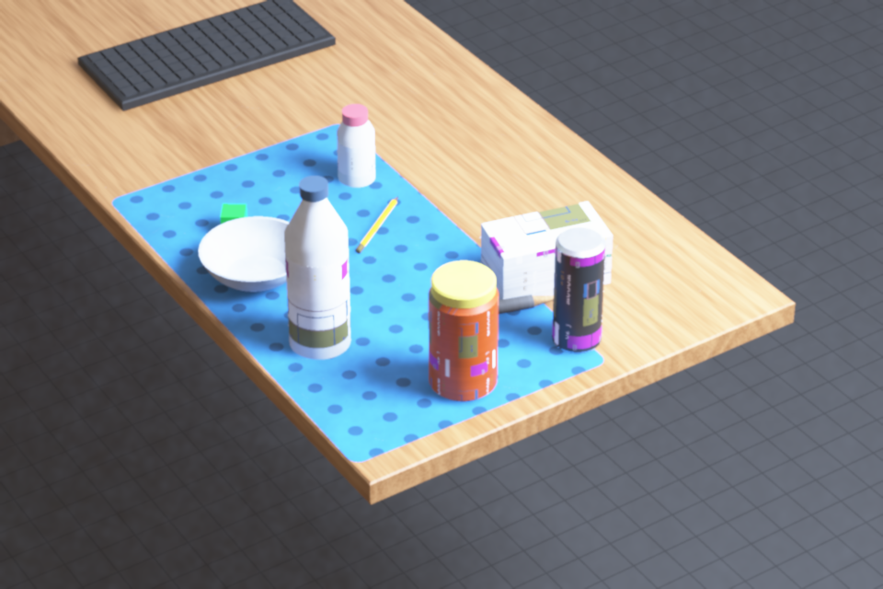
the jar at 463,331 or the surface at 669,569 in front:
the jar at 463,331
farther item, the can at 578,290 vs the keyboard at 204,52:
the keyboard
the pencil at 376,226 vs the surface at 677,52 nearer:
the pencil at 376,226
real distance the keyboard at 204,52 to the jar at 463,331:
0.76 m
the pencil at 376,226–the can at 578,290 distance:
0.33 m
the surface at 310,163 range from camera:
2.93 m
